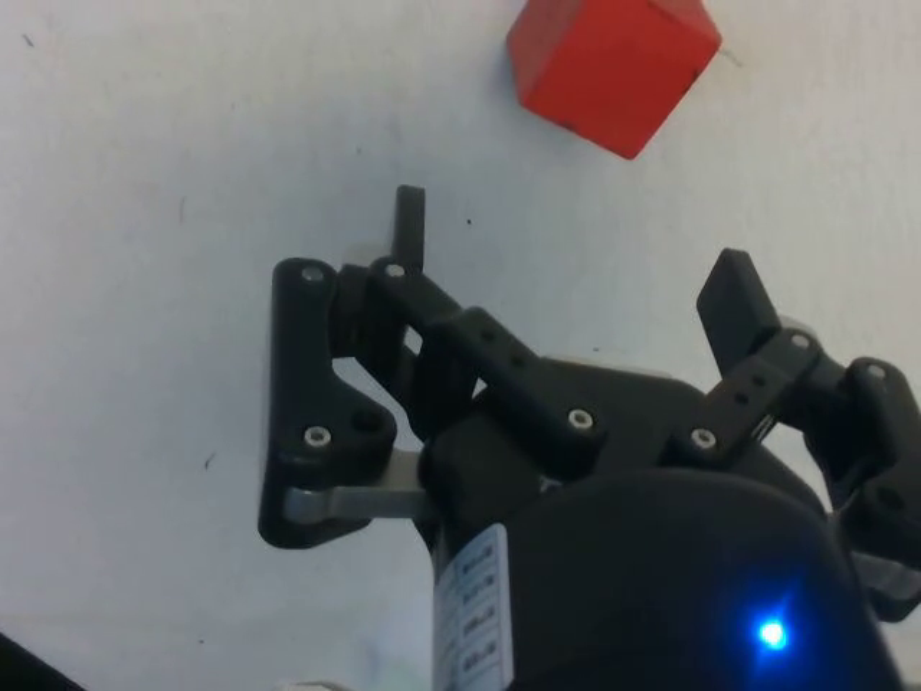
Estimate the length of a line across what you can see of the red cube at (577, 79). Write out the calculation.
Physical span ≈ 6.1 cm
Endpoints: (514, 79), (695, 79)
Apparent span = 695 - 514 = 181 px
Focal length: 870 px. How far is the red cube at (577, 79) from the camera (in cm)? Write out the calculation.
Depth = focal length * physical span / apparent span = 870 * 6.1 / 181 = 29.3 cm
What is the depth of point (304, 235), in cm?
38.6
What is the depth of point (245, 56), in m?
0.327
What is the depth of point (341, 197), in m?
0.373
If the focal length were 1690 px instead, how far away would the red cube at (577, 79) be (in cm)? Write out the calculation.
Depth = focal length * physical span / apparent span = 1690 * 6.1 / 181 = 57.0 cm
